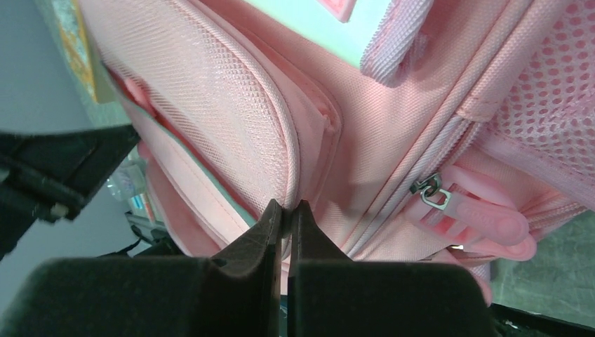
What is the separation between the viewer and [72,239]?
675 mm

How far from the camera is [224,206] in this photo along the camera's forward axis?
0.20m

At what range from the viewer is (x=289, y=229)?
10.1 cm

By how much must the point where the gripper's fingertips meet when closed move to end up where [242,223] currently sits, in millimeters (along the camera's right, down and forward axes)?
(-32, 16, 40)

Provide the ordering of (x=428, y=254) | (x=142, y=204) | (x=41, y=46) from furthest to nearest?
(x=41, y=46) > (x=142, y=204) > (x=428, y=254)

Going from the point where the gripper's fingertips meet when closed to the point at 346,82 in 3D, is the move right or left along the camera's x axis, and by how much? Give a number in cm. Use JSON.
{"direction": "right", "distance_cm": 2.4}

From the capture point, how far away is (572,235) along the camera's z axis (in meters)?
0.13

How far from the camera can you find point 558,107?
93 millimetres

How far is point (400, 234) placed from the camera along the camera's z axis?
15.2 centimetres

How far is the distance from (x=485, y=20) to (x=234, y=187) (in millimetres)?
141

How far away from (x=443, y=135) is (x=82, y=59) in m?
0.53

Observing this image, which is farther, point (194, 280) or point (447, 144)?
point (447, 144)

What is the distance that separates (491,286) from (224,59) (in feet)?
0.58

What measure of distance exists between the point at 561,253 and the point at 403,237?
0.225 ft

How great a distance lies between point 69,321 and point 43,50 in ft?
2.86

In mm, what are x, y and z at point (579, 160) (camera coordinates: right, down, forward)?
(87, -2, 95)

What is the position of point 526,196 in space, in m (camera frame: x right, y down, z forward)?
(0.089, 0.012, 0.119)

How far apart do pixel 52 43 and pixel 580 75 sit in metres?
0.90

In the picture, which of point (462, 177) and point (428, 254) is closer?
point (462, 177)

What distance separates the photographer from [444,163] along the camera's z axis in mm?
118

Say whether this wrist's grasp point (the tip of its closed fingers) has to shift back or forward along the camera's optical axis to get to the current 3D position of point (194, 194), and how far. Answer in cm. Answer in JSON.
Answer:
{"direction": "forward", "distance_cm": 8.3}

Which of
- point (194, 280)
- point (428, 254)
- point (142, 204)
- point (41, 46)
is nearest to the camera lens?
point (194, 280)

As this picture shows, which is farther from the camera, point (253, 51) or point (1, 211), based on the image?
point (1, 211)

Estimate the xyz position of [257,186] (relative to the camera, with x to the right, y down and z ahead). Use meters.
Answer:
(-0.023, 0.010, 0.154)

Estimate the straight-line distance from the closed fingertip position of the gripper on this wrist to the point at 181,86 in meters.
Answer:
0.09

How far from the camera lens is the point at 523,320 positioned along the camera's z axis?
0.16 metres

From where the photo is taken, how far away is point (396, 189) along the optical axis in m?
0.13
